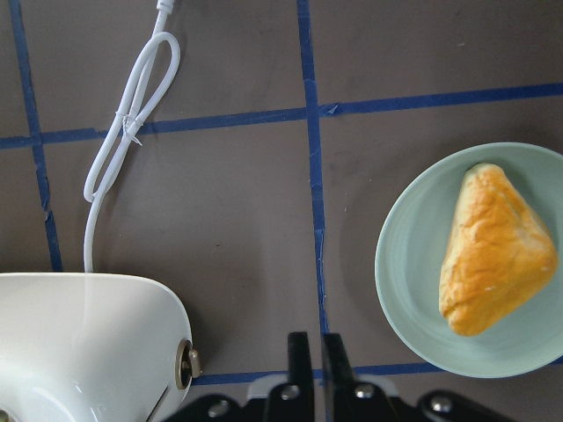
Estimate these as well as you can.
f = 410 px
Q1. Of point (317, 226) and point (307, 401), which sits deeper in the scene?
A1. point (317, 226)

Q2. point (413, 257) further than 0.14 m from cam
Answer yes or no.
A2. yes

Q3. Depth to point (532, 94), please. Report lengths in meters. Number only.
A3. 0.34

Q4. What's the distance to point (93, 140) from the camera position, in meters? Number only.
A4. 0.36

Q5. depth of point (488, 154)
Report lengths in meters. Number only.
A5. 0.33

Q6. From point (532, 94), how far is point (307, 401), in meters? Number only.
A6. 0.33

